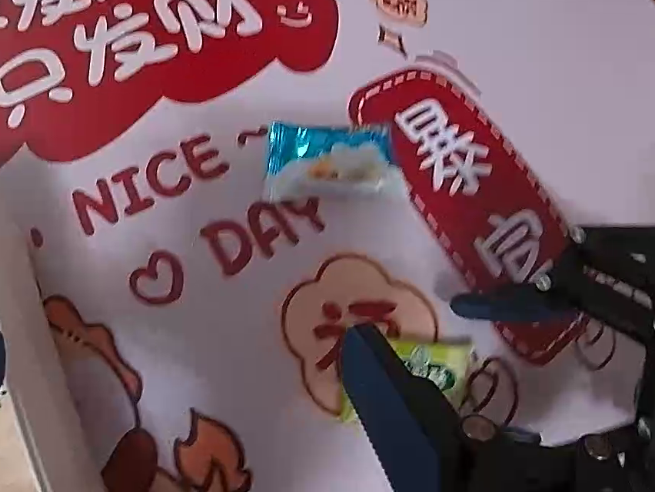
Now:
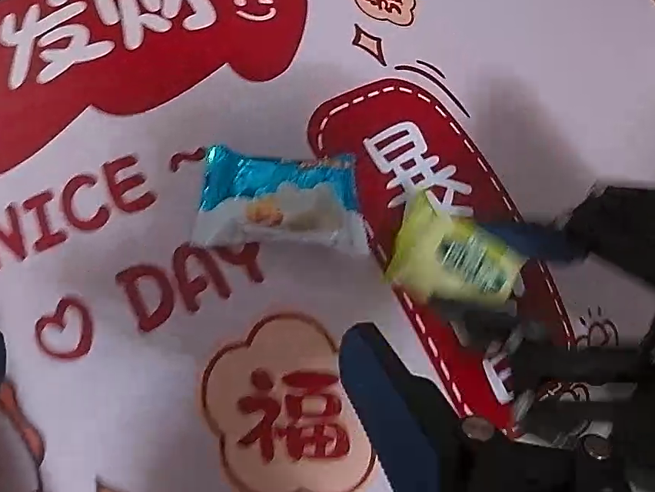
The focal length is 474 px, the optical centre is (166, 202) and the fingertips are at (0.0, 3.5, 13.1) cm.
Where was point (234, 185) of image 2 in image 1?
[295, 150]
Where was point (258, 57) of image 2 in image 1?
[301, 54]
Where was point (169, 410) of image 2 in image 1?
[254, 343]
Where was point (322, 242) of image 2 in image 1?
[371, 190]
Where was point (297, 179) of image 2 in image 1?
[347, 139]
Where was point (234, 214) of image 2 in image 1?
[297, 173]
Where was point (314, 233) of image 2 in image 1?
[365, 183]
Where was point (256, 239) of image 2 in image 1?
[316, 193]
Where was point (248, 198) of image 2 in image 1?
[308, 158]
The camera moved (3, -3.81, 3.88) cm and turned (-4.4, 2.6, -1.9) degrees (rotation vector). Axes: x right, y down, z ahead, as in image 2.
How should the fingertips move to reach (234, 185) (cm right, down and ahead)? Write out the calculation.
Match in image 1: (295, 150)
Lens distortion: small
Without the rotation = (295, 150) rotated by (4.4, -2.6, 1.9) degrees = (276, 118)
Shift in y = 118 - 185 = -67 px
Pixels from centre = 118 - 202 = -84 px
Depth = (focal length · move down - pixels from centre · move ahead) / shift = (474 · (-3.81) - (-84) · 3.88) / (-67) = (-1805.94 - (-325.92)) / (-67) = -1480.02 / (-67) = 22.1 cm
Right of the camera = (x - centre x) · depth / focal length = (234 - 166) · 22.1 / 474 = 3.2 cm
Down from the camera = (y - centre y) · depth / focal length = (185 - 202) · 22.1 / 474 = -0.8 cm
From the fingertips = (right, down, depth) - fingertips = (3.2, -0.8, 22.1) - (0.0, 3.5, 13.1) = (3.2, -4.3, 9.0) cm
Would closing now pinch that exact spot? no
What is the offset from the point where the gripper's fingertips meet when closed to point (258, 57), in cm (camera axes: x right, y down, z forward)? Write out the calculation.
Match in image 1: (301, 54)
Lens distortion: too large to triangulate
Depth by eye ≈ 26.3 cm
Right of the camera ≈ 5.3 cm
Down from the camera ≈ -8.4 cm
From the fingertips = (right, down, depth) - fingertips = (5.3, -8.4, 26.3) - (0.0, 3.5, 13.1) = (5.3, -11.9, 13.2) cm
Would closing now pinch that exact spot? no
